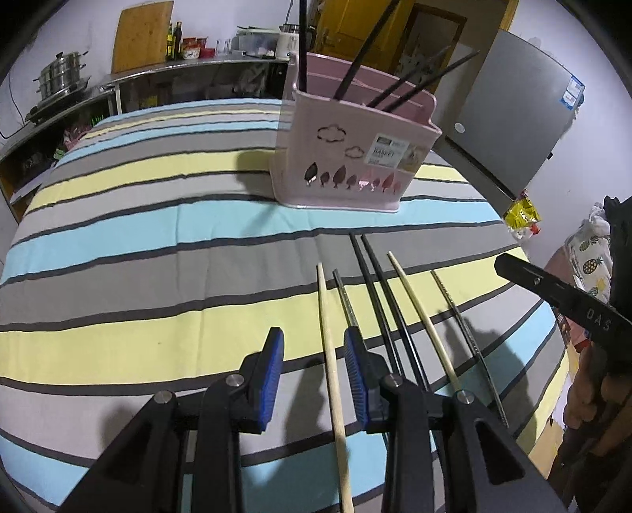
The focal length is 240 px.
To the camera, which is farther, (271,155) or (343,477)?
(271,155)

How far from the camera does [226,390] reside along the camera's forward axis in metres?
0.071

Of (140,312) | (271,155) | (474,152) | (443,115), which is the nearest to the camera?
(140,312)

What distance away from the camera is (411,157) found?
0.206 meters

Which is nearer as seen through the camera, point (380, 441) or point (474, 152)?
point (380, 441)

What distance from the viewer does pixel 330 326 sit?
0.166 m

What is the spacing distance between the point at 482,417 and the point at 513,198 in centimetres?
125.8

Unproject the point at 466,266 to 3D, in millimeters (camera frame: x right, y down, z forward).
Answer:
(178, -5, 241)

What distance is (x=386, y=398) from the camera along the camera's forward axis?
73 mm

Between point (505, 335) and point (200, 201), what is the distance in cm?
34.4

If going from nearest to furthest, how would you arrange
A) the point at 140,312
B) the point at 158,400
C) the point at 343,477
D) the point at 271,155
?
the point at 158,400, the point at 343,477, the point at 140,312, the point at 271,155

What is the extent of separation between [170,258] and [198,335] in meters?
0.066

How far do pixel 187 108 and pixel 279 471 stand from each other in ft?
1.830

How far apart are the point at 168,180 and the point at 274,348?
0.700 ft

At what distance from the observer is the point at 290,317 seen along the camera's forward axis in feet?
0.536

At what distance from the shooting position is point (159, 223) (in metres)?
0.178

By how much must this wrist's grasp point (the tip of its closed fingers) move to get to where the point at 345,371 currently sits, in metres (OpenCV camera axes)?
(0.022, 0.031, 0.018)

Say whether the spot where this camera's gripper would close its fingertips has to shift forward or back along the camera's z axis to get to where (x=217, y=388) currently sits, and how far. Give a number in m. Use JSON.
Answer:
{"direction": "back", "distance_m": 0.059}

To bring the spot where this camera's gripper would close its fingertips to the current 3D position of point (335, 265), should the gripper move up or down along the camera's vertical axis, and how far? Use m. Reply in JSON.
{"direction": "up", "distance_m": 0.040}

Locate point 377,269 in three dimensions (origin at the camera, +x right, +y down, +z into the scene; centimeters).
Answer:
(5.6, -0.1, 20.5)

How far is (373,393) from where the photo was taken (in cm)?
7.3

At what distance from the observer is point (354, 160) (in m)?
0.200

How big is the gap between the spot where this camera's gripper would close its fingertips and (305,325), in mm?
32

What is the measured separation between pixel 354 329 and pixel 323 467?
0.089 meters

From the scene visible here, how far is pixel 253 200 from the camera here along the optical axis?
219 mm

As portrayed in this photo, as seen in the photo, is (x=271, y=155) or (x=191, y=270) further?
(x=271, y=155)

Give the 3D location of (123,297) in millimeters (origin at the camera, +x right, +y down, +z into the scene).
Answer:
(-136, 19, 136)
